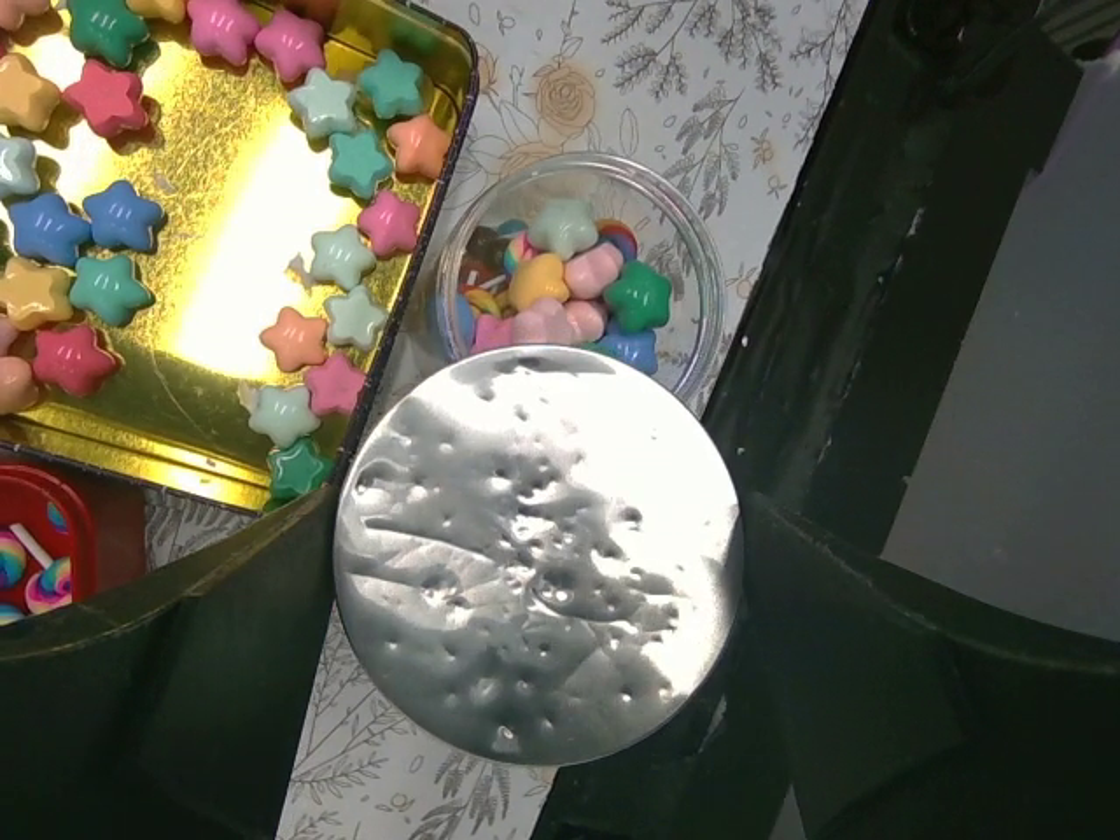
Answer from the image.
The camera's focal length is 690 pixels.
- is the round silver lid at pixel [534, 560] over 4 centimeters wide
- Yes.
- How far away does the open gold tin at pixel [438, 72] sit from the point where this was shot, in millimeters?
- Around 247 millimeters.
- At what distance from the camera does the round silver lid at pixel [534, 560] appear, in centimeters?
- Around 13.1 centimeters.
